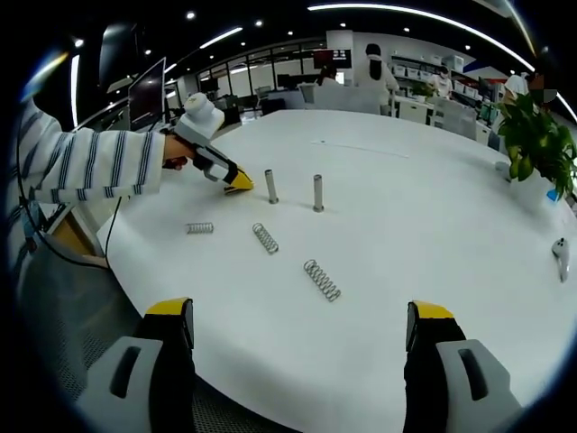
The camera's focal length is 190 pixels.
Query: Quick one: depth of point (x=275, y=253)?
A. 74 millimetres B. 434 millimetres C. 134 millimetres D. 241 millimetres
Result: D. 241 millimetres
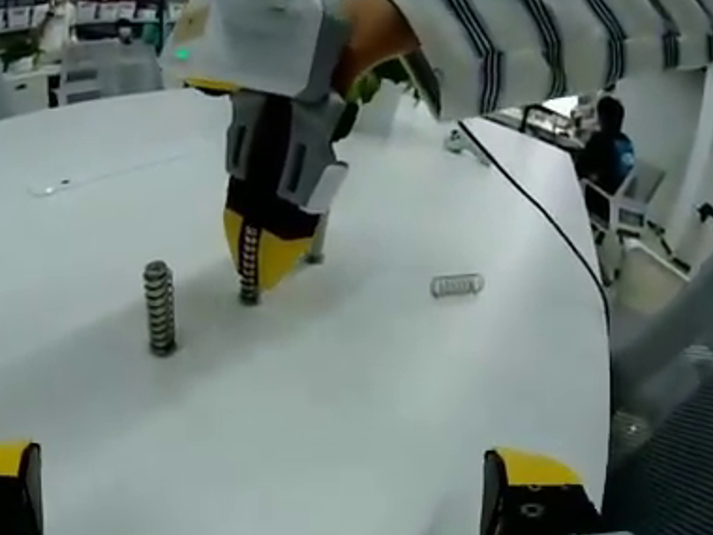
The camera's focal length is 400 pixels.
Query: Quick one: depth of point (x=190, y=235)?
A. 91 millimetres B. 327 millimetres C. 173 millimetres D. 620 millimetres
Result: B. 327 millimetres
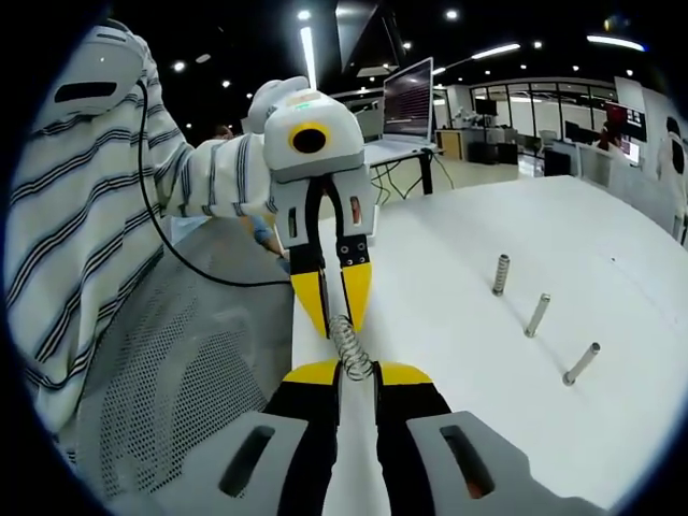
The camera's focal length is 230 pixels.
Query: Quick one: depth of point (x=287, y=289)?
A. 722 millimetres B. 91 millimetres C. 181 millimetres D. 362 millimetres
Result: D. 362 millimetres
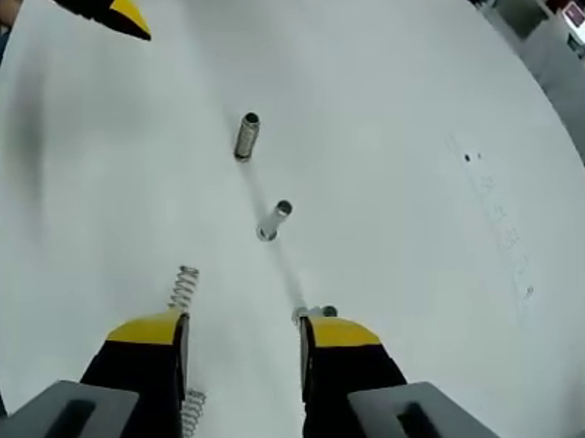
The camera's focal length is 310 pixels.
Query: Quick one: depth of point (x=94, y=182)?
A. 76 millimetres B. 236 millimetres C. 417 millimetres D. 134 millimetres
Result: B. 236 millimetres
